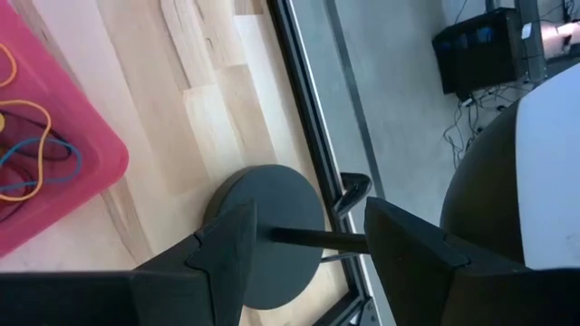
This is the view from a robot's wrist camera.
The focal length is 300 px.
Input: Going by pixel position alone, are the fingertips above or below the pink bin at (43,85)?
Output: below
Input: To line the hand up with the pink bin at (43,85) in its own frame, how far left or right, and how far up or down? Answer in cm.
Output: 20.5 left, then 3.2 up
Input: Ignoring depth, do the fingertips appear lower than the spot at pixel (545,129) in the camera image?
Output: yes
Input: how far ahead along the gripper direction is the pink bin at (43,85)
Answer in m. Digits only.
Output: 0.139
